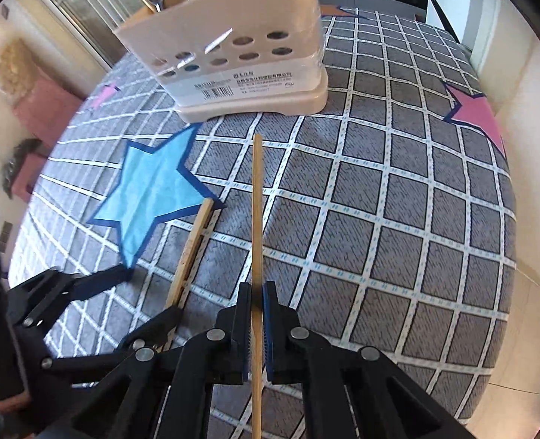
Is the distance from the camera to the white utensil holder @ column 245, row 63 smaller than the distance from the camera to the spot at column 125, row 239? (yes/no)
yes
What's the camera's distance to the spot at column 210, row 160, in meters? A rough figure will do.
0.19 meters, roughly.
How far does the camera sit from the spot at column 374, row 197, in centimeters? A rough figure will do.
The camera is 15 centimeters from the spot at column 374, row 197.
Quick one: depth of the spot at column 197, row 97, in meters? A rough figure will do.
I'd say 0.18 meters.
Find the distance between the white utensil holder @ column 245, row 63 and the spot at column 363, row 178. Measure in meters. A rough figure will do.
The distance is about 0.12 meters.
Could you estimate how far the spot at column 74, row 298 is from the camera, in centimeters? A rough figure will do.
Somewhere near 12 centimeters.
